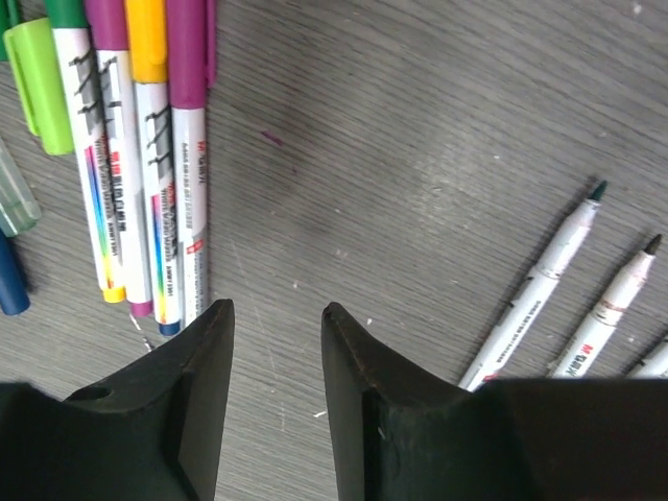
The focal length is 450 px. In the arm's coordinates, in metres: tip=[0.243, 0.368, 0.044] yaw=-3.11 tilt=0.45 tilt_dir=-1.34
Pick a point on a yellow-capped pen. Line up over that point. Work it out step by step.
Yellow-capped pen: at (146, 21)
Where the gripper would land: (283, 268)
Gap right in the image ≈ -0.039 m
Gap up in the image ≈ 0.086 m
Image right, in the arm's axes = (cos(yaw), sin(yaw)) = (cos(-3.11), sin(-3.11)) = (-1.000, -0.032)
Image up, in the arm's axes = (-sin(yaw), cos(yaw)) = (0.032, -1.000)
Move = gap right × image right + gap up × image up = -0.039 × (-1.000, -0.032) + 0.086 × (0.032, -1.000) = (0.042, -0.085) m
Target = tip + move = (0.243, 0.368) + (0.042, -0.085) = (0.285, 0.283) m
Length of the move = √(0.042² + (-0.085)²) = 0.095 m
Already lined up (within 0.02 m)? 0.095 ≥ 0.02, so no
